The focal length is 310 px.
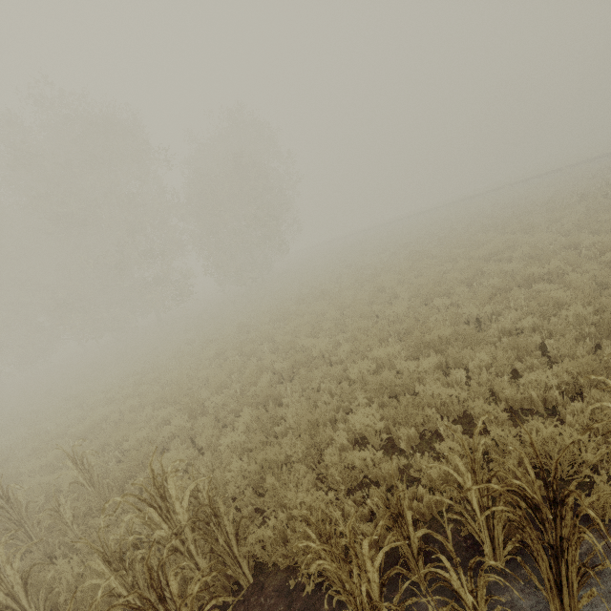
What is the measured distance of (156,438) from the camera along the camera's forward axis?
766cm

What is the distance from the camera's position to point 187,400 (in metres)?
8.42

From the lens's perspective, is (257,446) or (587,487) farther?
(257,446)

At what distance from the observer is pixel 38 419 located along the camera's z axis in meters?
12.8

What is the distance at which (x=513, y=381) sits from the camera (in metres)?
5.63

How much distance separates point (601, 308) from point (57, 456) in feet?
47.0

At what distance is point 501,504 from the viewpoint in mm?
2742

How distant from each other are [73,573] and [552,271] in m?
12.1

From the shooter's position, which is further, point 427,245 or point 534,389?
point 427,245

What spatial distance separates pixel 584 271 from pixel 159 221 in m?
25.4

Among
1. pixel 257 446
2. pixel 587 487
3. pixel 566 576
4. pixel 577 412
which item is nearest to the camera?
pixel 566 576

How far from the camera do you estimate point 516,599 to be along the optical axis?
293cm

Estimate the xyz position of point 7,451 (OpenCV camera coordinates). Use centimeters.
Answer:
(-1005, 490, 1029)

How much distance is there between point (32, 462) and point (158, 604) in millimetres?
7173

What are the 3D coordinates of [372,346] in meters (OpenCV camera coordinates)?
(1.80, 1.09, 8.19)

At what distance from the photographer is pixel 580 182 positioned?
66.3 ft

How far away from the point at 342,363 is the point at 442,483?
14.7ft

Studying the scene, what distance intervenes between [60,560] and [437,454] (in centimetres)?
609

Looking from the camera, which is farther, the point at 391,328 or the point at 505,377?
the point at 391,328

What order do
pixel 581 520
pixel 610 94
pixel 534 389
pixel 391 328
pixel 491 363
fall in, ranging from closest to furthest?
pixel 581 520 → pixel 534 389 → pixel 491 363 → pixel 391 328 → pixel 610 94
